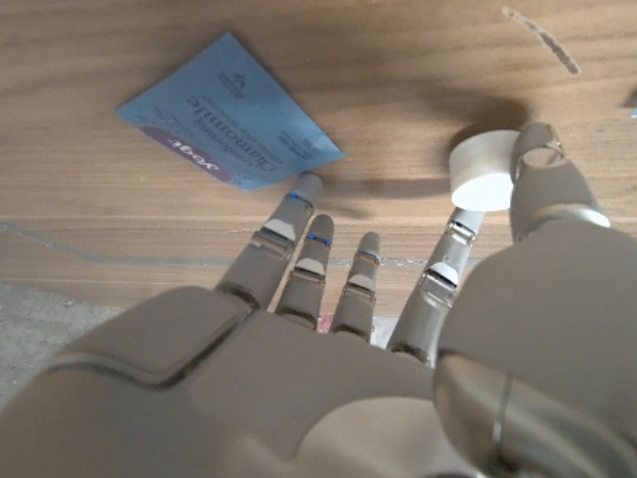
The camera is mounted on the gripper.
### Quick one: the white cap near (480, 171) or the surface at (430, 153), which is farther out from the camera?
My answer is the surface at (430, 153).

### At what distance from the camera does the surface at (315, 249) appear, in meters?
Close to 0.166 meters.

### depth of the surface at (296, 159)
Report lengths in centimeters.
Maybe 16.5 centimeters.

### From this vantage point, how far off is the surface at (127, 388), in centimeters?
Looks like 5.5 centimeters.

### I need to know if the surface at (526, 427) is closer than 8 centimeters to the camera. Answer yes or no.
yes

